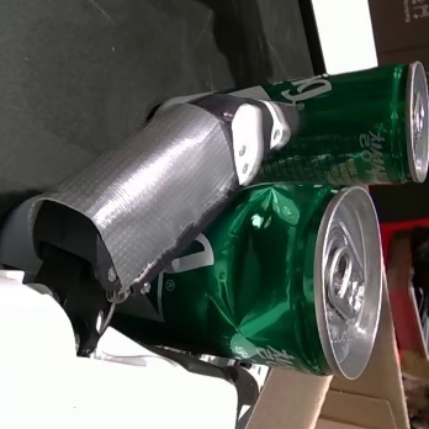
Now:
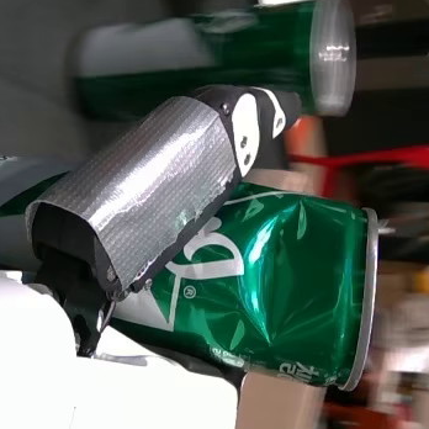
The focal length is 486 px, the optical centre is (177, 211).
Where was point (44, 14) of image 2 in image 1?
[127, 89]
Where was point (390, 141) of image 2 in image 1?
out of view
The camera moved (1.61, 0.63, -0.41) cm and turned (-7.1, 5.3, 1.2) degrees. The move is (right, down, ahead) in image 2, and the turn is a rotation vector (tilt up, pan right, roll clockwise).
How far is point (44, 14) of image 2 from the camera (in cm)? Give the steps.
Match in image 1: (127, 89)
Lens distortion: small
Without the rotation = (127, 89) rotated by (7.1, -5.3, -1.2) degrees = (75, 22)
Parallax in x = 75 - 44 = 31 px
Pixels from centre = 75 - 177 = -102 px
Depth = (focal length * move right - pixels from centre * move ahead) / parallax = (486 * 1.61 - (-102) * (-0.41)) / 31 = (782.46 - 41.82) / 31 = 740.64 / 31 = 23.9 cm
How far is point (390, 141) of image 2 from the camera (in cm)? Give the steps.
Match in image 1: out of view, so can't triangulate
Depth by eye: about 329.4 cm
